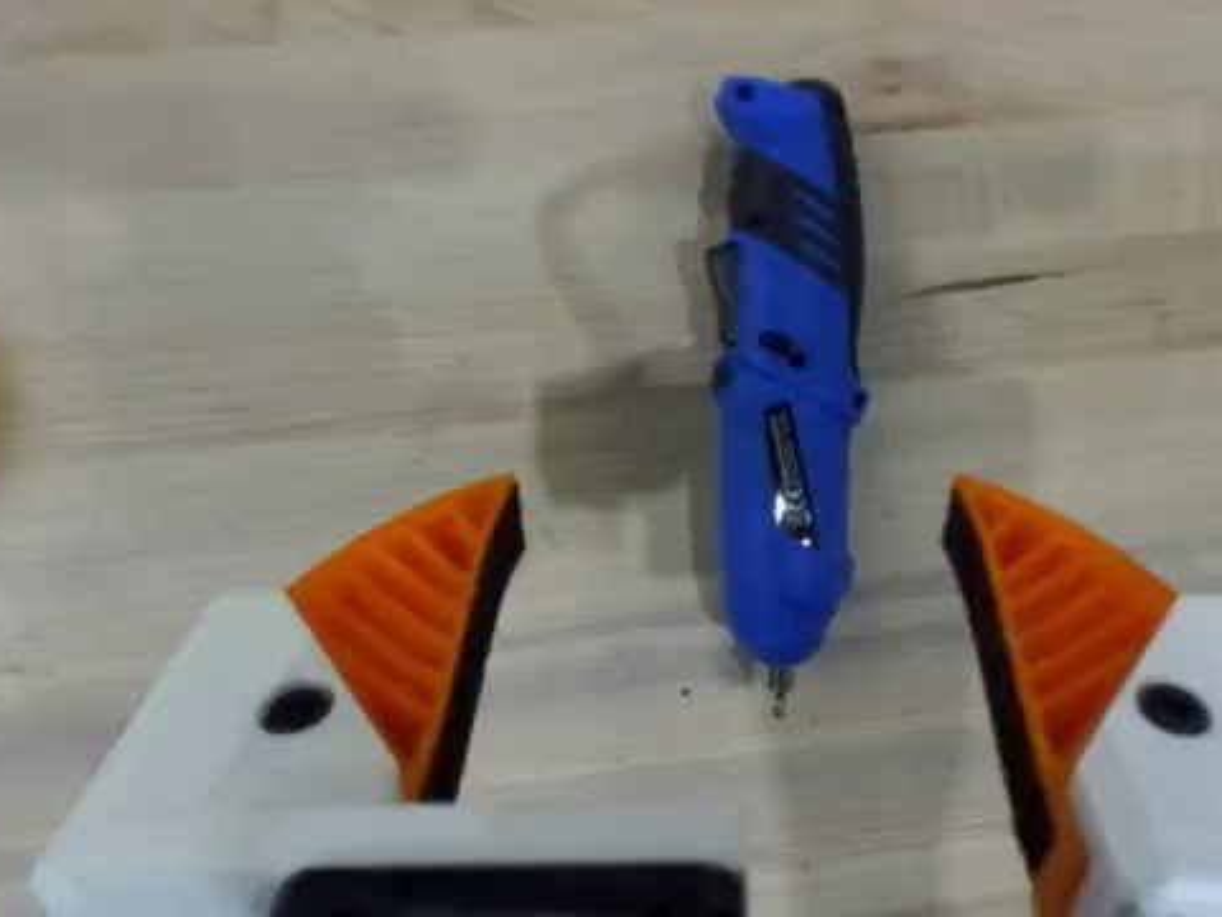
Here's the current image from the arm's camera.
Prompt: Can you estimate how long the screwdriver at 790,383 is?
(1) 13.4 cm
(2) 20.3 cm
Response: 2

